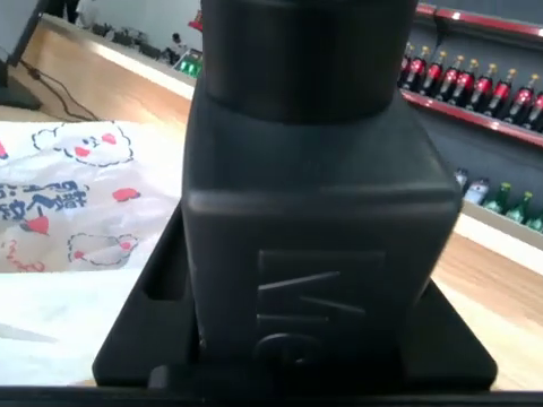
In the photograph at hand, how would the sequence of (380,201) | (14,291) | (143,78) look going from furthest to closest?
(143,78) → (14,291) → (380,201)

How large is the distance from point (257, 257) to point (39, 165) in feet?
1.12

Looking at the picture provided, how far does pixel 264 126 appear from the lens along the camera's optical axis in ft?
0.19

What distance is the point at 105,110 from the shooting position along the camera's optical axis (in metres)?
0.78

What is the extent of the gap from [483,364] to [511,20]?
6.682 ft

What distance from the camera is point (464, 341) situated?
7.5 cm

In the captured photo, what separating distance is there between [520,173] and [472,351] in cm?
207.4

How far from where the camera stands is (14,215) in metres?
0.34

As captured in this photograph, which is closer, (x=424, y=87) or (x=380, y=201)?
(x=380, y=201)

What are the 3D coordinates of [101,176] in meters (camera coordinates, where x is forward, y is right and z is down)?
(0.358, -0.170, -0.026)

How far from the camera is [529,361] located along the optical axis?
379 millimetres

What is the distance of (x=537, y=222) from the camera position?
1689 millimetres

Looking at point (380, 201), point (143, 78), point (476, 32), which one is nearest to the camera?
point (380, 201)

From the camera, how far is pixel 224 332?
0.07 meters

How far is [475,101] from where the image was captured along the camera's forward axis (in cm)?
175.4

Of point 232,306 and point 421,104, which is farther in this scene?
point 421,104

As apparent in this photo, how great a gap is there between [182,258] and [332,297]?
0.04 metres

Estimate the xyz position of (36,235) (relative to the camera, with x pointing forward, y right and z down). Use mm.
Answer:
(329, -218, 30)

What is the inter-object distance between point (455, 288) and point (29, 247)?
423 mm

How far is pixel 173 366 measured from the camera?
0.207 ft

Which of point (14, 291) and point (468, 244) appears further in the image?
point (468, 244)

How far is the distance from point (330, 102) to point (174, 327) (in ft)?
0.17

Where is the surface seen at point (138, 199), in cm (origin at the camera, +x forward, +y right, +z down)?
(39.2, -14.4, -0.4)
